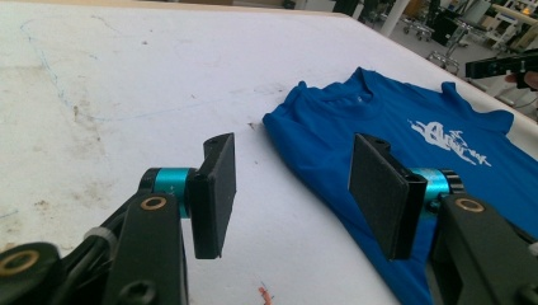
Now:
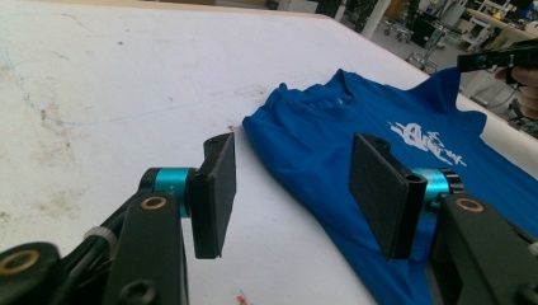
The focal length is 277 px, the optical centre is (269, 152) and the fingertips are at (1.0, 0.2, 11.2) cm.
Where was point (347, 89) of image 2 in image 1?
[366, 87]
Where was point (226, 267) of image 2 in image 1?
[248, 259]
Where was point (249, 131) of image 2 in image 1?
[269, 128]
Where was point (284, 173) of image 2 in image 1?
[304, 169]
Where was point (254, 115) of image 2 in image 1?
[273, 112]
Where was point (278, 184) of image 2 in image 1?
[298, 181]
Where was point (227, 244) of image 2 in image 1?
[249, 238]
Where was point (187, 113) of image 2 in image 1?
[208, 110]
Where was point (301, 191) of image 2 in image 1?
[321, 187]
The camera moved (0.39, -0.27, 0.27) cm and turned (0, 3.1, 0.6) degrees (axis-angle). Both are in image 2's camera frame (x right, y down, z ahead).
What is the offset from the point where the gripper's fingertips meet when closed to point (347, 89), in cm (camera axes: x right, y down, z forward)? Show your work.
Same point in image 1: (366, 87)
Lens distortion: small
Without the rotation = (366, 87) rotated by (0, -3.1, -0.6) degrees = (349, 87)
Parallax in x = 349 - 347 = 2 px, too small to triangulate
Depth ≈ 35.2 cm
Right of the camera = (x - centre x) * depth / focal length = (347 - 269) * 35.2 / 277 = 9.9 cm
Down from the camera = (y - centre y) * depth / focal length = (89 - 152) * 35.2 / 277 = -8.0 cm
Offset = (right, down, depth) - fingertips = (9.9, -8.0, 35.2) - (1.0, 0.2, 11.2) = (8.9, -8.2, 24.0) cm
Is that point where the fingertips would close? no
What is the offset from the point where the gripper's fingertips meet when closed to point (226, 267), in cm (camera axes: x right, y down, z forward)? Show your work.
Same point in image 1: (248, 259)
Lens distortion: small
Without the rotation = (248, 259) rotated by (0, -3.1, -0.6) degrees = (234, 260)
Parallax in x = 234 - 226 = 8 px, too small to triangulate
Depth ≈ 14.5 cm
Right of the camera = (x - centre x) * depth / focal length = (226 - 269) * 14.5 / 277 = -2.3 cm
Down from the camera = (y - centre y) * depth / focal length = (267 - 152) * 14.5 / 277 = 6.0 cm
Offset = (right, down, depth) - fingertips = (-2.3, 6.0, 14.5) - (1.0, 0.2, 11.2) = (-3.3, 5.8, 3.3) cm
Is that point where the fingertips would close? no
